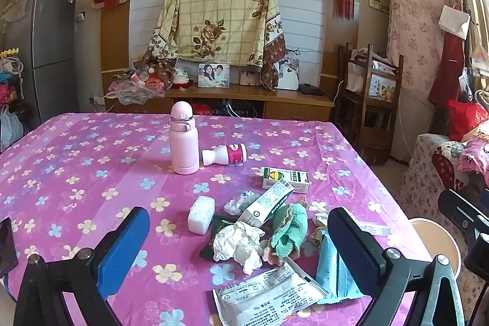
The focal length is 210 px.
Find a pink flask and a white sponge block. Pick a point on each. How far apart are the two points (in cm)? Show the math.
Pink flask: at (183, 141), depth ≈ 45.0 cm
White sponge block: at (200, 215), depth ≈ 32.6 cm
Gap in the image plane ≈ 13.8 cm
Depth gap = 45.0 - 32.6 = 12.4 cm
Total distance = √(gap in the image plane² + depth gap²) = √(13.8² + 12.4²) = 18.6 cm
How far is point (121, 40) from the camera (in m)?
1.531
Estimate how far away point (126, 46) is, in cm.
156.3
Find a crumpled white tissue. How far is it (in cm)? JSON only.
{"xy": [237, 243], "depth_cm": 28.6}
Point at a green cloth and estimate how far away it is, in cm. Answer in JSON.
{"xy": [289, 230], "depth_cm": 30.9}
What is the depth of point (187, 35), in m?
1.477
